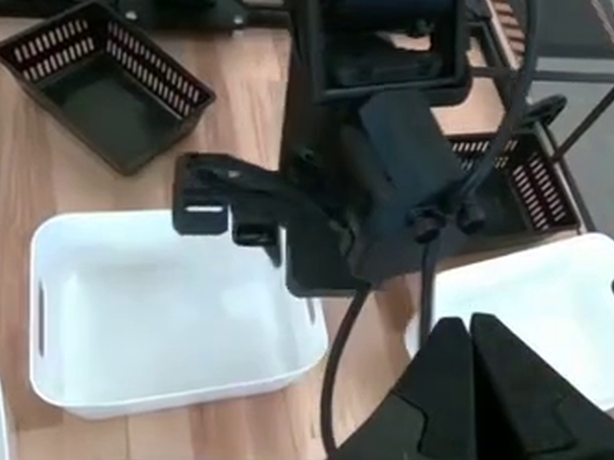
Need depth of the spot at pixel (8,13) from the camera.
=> 642 millimeters
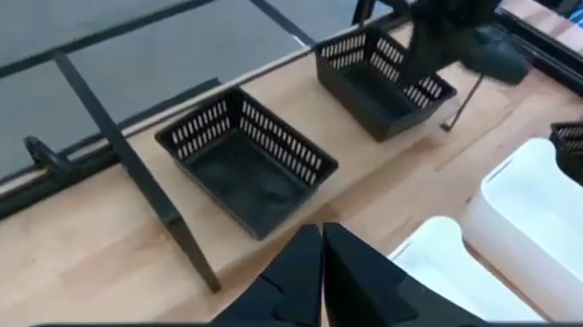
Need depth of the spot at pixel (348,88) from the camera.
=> 500 millimeters
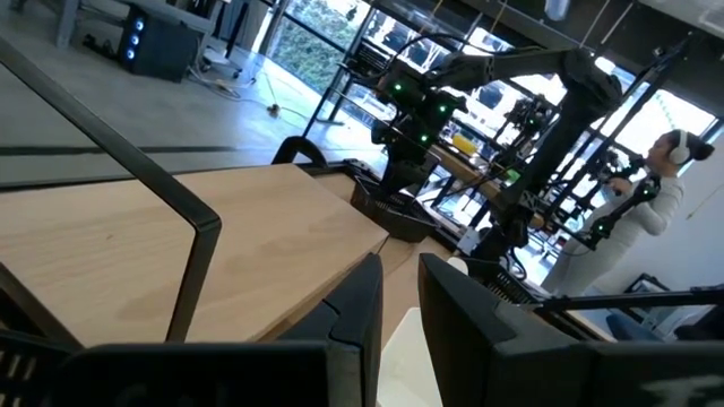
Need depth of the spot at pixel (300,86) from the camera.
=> 4639 millimeters
